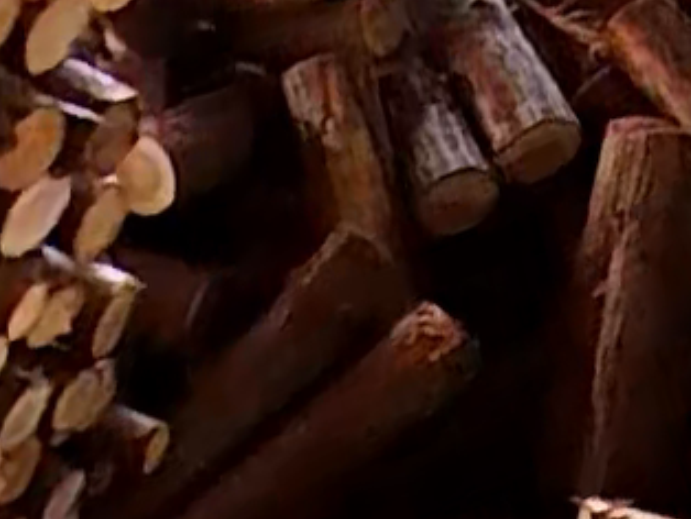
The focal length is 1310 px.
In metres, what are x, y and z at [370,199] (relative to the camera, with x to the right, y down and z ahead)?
(0.034, -0.082, 1.768)

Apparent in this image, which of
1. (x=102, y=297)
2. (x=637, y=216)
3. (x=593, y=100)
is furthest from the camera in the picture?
(x=593, y=100)

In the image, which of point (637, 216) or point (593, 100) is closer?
point (637, 216)

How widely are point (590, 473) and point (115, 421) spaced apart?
61.4 centimetres

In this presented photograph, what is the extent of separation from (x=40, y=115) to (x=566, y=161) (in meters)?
0.82

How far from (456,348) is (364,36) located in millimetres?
488

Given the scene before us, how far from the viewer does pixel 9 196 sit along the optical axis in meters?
1.15

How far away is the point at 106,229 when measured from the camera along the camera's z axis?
1239 millimetres

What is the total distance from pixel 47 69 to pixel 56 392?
1.070 feet

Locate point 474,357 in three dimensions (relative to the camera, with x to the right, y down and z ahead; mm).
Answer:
(159, 119, 1630)

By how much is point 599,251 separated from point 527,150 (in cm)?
18.5

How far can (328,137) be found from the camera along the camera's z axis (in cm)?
173.3

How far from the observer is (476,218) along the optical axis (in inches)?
68.42

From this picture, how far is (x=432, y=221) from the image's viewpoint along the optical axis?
172.5 centimetres

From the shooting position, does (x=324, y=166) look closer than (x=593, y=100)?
Yes

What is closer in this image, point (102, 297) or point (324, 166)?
point (102, 297)

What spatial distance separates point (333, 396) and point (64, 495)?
36.9 centimetres

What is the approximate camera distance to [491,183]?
1734mm

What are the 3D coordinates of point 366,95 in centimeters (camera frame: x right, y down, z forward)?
(2.9, -23.1, 183.4)

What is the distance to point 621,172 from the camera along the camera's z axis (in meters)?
1.62

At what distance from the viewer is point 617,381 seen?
165.4 cm

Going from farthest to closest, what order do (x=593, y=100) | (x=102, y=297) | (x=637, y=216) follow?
(x=593, y=100)
(x=637, y=216)
(x=102, y=297)

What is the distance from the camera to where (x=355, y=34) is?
71.60 inches
